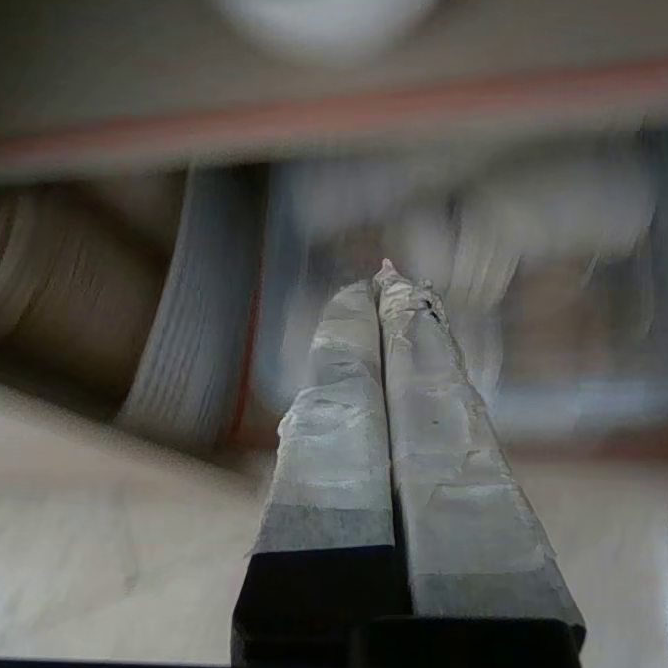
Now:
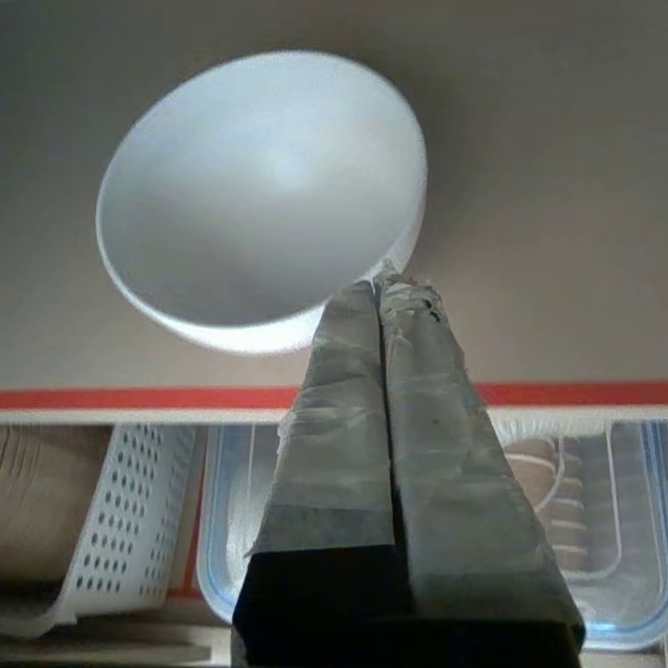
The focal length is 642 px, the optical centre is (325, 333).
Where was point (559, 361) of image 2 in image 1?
[593, 50]
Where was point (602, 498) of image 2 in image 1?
[633, 288]
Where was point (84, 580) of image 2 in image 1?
[151, 387]
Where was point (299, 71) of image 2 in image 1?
out of view
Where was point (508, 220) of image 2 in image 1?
out of view
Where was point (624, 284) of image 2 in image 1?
out of view
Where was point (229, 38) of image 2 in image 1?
out of view
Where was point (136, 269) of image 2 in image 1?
out of view
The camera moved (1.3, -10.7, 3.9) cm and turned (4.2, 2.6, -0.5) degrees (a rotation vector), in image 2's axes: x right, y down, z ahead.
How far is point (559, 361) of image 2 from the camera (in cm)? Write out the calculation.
Match in image 1: (593, 50)
Lens distortion: small
Without the rotation = (593, 50) rotated by (-4.2, -2.6, 0.5) degrees = (555, 111)
Shift in y = 111 - 361 = -250 px
Pixels from centre = 111 - 333 = -222 px
Depth = (focal length * move down - pixels from centre * move ahead) / shift = (642 * (-10.7) - (-222) * 3.9) / (-250) = (-6869.4 - (-865.8)) / (-250) = -6003.6 / (-250) = 24.0 cm
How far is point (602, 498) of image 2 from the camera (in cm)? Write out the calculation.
Match in image 1: (633, 288)
Lens distortion: small
Without the rotation = (633, 288) rotated by (-4.2, -2.6, 0.5) degrees = (597, 338)
Shift in y = 338 - 498 = -160 px
Pixels from centre = 338 - 333 = 5 px
Depth = (focal length * move down - pixels from centre * move ahead) / shift = (642 * (-10.7) - 5 * 3.9) / (-160) = (-6869.4 - 19.5) / (-160) = -6888.9 / (-160) = 43.1 cm
